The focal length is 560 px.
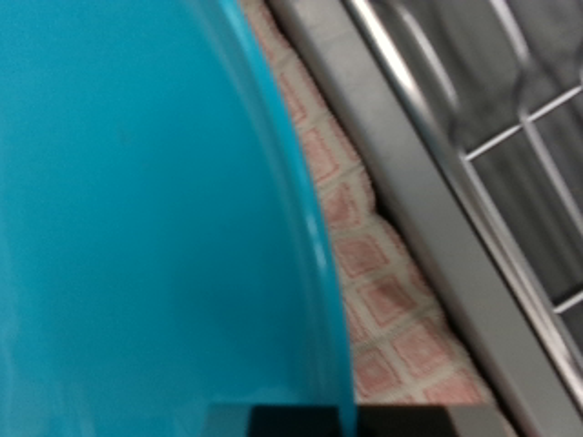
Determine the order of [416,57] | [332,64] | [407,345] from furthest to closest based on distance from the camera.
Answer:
[416,57]
[407,345]
[332,64]

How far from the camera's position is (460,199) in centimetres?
17.9

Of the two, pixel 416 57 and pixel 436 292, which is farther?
pixel 416 57

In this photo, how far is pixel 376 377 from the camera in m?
0.21

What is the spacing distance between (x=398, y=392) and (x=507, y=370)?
0.137 feet

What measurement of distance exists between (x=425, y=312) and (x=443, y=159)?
2.45 inches

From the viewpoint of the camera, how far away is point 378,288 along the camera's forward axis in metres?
0.21

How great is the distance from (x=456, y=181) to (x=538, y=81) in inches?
4.43

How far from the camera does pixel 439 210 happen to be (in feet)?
0.59

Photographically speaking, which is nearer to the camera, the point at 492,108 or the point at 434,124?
the point at 434,124

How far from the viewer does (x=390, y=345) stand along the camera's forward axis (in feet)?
0.68

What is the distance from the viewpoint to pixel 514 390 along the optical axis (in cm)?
19.1

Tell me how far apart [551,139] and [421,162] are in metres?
0.12

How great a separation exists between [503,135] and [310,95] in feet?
0.39

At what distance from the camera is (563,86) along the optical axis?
0.26m

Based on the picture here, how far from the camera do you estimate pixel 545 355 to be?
0.19 meters

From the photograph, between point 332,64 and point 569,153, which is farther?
point 569,153

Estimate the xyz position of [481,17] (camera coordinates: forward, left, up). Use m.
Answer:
(0.255, -0.082, 0.091)

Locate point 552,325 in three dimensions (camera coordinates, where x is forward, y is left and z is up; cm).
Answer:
(18.7, -8.4, -3.6)

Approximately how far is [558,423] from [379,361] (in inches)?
2.50

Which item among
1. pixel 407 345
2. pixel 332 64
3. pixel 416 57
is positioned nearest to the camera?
pixel 332 64

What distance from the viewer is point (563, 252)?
0.886 feet

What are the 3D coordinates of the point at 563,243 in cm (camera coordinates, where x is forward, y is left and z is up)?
(27.0, -12.6, -1.2)
